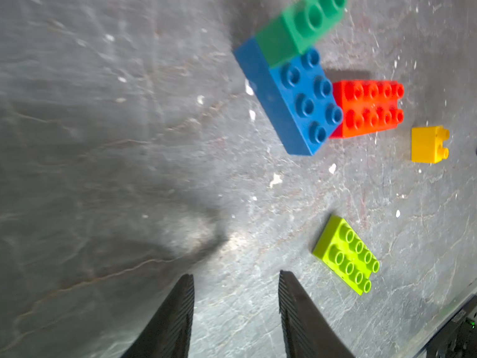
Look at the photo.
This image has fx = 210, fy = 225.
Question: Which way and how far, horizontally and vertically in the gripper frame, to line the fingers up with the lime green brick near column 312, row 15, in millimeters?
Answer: right by 28 millimeters / up by 100 millimeters

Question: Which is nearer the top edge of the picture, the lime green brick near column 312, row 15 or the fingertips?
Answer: the lime green brick near column 312, row 15

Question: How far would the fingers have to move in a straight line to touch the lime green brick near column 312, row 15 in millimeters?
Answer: 108 millimeters

